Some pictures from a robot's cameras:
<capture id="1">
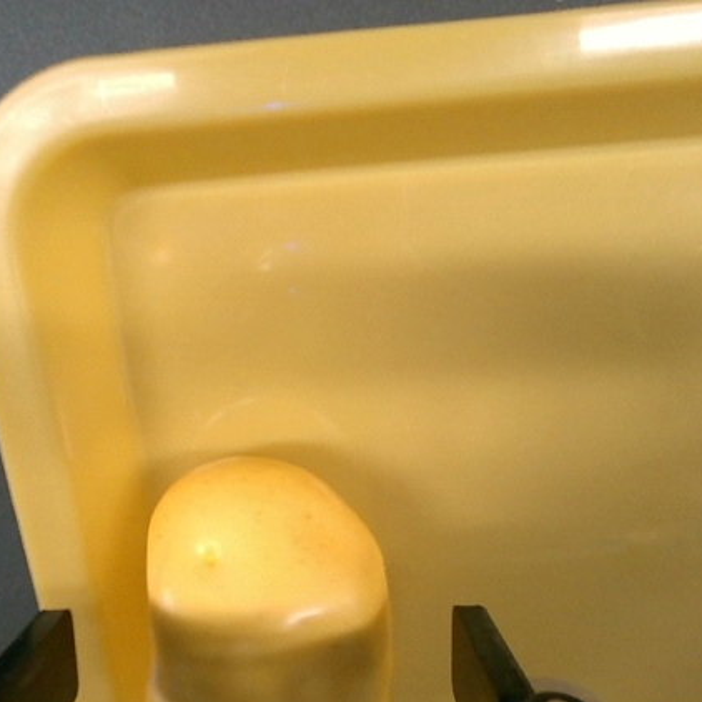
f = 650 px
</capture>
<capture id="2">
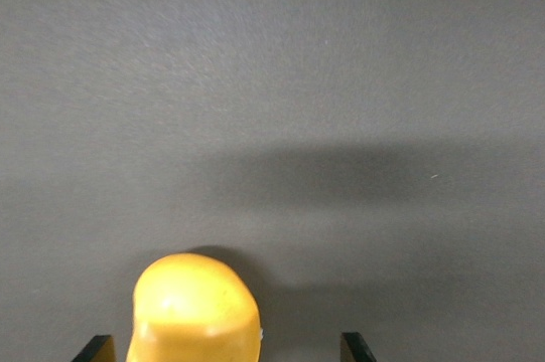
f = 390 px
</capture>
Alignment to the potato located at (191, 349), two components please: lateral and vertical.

left by 1.7 cm / up by 0.1 cm

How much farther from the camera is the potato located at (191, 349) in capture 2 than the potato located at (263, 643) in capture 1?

2.8 cm

